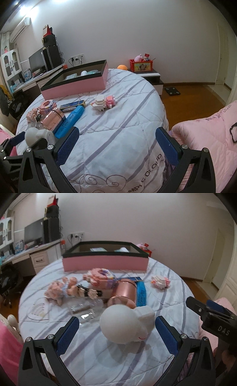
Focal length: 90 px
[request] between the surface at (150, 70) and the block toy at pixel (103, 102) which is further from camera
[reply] surface at (150, 70)
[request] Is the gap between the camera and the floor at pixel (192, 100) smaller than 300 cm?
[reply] yes
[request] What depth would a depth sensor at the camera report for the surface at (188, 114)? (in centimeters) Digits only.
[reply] 97.4
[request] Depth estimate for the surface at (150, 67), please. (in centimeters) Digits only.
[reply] 122.8
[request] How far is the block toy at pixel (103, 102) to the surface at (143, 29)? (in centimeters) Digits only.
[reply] 149.2
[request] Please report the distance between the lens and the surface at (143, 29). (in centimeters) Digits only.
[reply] 105.8
